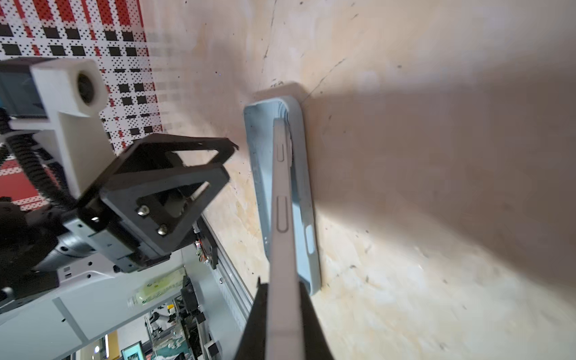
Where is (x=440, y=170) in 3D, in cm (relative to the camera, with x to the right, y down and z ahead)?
(6.2, -0.4, 9.5)

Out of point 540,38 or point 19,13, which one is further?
point 19,13

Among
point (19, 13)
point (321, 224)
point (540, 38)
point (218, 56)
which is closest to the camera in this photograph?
point (540, 38)

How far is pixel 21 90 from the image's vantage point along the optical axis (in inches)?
5.15

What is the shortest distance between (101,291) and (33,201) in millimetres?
398

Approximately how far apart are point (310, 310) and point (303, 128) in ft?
0.333

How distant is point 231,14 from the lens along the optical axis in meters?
0.189

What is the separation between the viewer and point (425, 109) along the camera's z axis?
93 mm

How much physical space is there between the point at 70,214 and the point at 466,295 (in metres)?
0.225

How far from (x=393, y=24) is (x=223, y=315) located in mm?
595

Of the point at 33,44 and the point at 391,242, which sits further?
the point at 33,44

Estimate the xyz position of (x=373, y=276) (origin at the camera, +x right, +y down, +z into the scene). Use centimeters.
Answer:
(5.1, 5.4, 13.9)

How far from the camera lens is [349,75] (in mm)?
115

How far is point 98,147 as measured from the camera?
0.176 meters

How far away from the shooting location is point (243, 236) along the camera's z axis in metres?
0.303

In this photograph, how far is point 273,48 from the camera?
0.157m

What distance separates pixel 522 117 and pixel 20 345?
1253 mm

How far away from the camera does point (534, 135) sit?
71 millimetres

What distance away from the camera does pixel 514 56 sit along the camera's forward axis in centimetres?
6.9

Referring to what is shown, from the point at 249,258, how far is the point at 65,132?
0.741 ft

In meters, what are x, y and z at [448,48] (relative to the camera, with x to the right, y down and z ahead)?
(0.057, -0.044, 0.081)

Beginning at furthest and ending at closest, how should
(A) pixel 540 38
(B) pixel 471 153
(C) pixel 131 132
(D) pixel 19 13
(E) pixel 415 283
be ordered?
(C) pixel 131 132 > (D) pixel 19 13 > (E) pixel 415 283 > (B) pixel 471 153 > (A) pixel 540 38

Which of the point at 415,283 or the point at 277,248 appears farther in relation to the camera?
the point at 415,283
